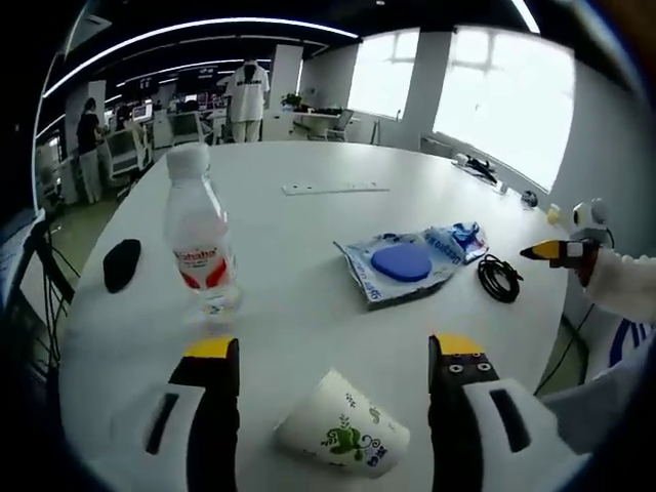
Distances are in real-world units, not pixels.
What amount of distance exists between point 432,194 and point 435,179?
220 millimetres

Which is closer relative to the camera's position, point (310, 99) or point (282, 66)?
point (282, 66)

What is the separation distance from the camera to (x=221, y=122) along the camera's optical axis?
2.31m

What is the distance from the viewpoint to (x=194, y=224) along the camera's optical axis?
12.9 centimetres

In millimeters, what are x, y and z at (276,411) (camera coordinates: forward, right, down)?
(141, -50, 145)

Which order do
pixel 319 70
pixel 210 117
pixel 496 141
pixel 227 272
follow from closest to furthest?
pixel 227 272 → pixel 496 141 → pixel 210 117 → pixel 319 70

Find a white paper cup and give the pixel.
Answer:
(343, 436)

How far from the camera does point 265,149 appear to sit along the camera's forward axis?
769 millimetres

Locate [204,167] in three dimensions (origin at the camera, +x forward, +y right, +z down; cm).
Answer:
(12.4, -9.0, -5.3)

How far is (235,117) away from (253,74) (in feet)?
1.87

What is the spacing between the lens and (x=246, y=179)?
504 millimetres

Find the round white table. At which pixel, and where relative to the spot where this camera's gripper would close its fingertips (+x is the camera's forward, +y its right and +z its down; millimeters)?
[308, 308], offset (115, -28, 23)

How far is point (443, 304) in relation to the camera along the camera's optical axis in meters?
0.27

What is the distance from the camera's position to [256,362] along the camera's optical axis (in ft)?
0.58

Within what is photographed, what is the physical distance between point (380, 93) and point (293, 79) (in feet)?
8.49

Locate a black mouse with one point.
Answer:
(121,263)

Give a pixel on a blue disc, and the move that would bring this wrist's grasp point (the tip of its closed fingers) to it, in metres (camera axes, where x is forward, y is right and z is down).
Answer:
[400, 267], offset (0.178, 0.098, -0.017)

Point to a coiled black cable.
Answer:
[498, 277]

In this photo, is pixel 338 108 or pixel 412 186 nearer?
pixel 412 186

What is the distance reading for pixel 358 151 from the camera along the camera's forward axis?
940 mm

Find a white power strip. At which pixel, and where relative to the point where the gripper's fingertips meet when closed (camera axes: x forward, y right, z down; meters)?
(320, 187), offset (0.394, -0.032, -0.191)

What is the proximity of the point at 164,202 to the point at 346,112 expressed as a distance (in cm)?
311.0

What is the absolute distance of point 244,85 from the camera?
180.2 cm
